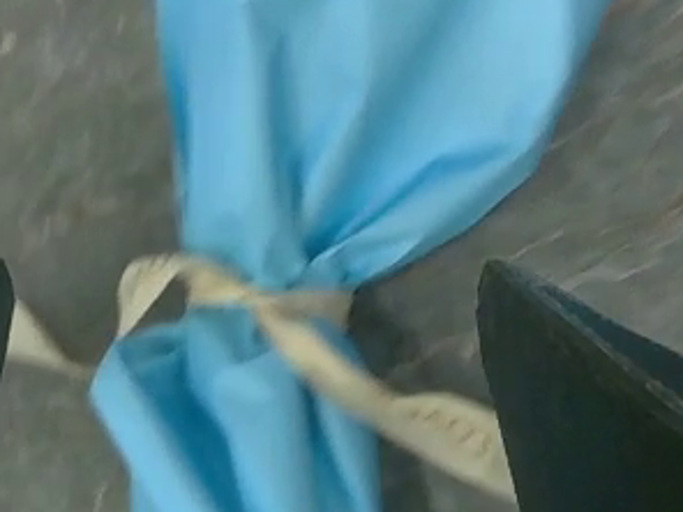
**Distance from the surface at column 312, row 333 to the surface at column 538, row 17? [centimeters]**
14.2

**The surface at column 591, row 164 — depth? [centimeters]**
37.9

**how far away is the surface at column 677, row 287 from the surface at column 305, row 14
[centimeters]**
18.0

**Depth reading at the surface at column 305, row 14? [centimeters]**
31.1

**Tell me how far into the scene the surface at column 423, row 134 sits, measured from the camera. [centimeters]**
34.7

